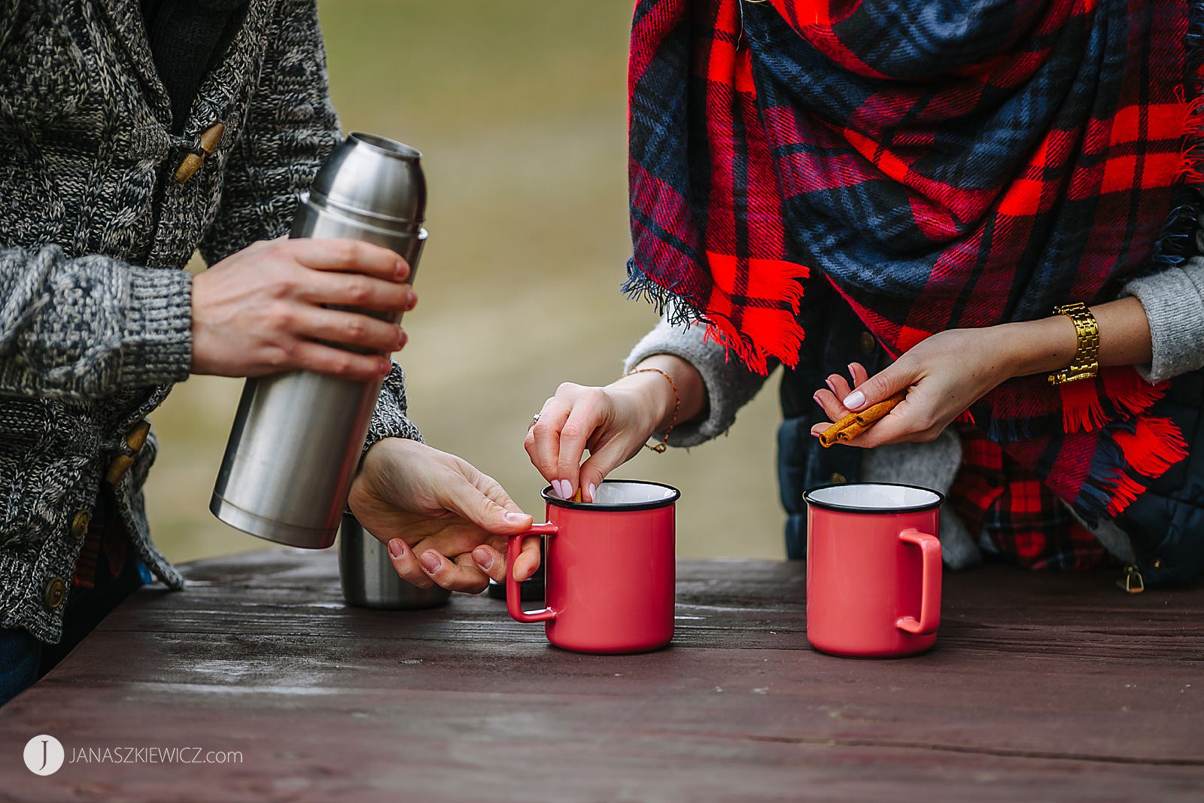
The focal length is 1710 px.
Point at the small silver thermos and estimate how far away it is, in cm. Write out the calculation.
Position in the image: (307, 405)
Edges: (268, 538), (383, 138)
Size in the image = √((383 − 268)² + (538 − 138)²) = 416 px
True size ≈ 23.3 cm
Depth = focal length × true size ÷ size in the image = 1710 × 23.3 ÷ 416 = 95.8 cm
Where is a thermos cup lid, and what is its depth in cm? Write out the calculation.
Position in the image: (373, 180)
Edges: (319, 168), (425, 190)
Size in the image = √((425 − 319)² + (190 − 168)²) = 108 px
True size ≈ 5.9 cm
Depth = focal length × true size ÷ size in the image = 1710 × 5.9 ÷ 108 = 93.4 cm
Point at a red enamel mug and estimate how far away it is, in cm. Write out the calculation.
Position in the image: (606, 570)
Edges: (575, 650), (640, 482)
Size in the image = √((640 − 575)² + (650 − 482)²) = 180 px
True size ≈ 10.8 cm
Depth = focal length × true size ÷ size in the image = 1710 × 10.8 ÷ 180 = 102.6 cm
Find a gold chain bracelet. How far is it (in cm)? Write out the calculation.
Position in the image: (676, 409)
Edges: (659, 369), (664, 451)
Size in the image = √((664 − 659)² + (451 − 369)²) = 82 px
True size ≈ 6.2 cm
Depth = focal length × true size ÷ size in the image = 1710 × 6.2 ÷ 82 = 129.3 cm
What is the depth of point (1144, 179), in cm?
112.0
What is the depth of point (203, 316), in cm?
95.3
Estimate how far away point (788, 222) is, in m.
1.200
